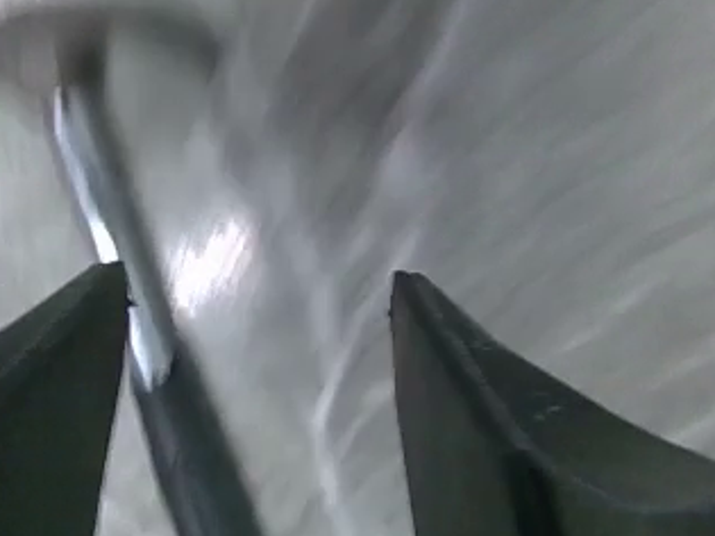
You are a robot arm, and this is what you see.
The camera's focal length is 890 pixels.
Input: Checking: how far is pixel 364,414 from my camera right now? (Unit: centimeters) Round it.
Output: 22 cm
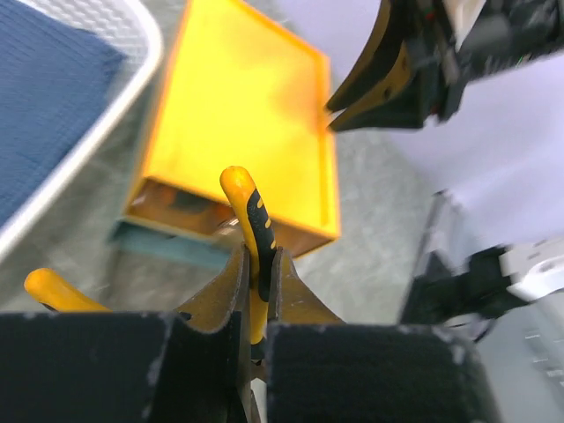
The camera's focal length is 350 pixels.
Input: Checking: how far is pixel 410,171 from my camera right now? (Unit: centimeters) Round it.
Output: 72 cm
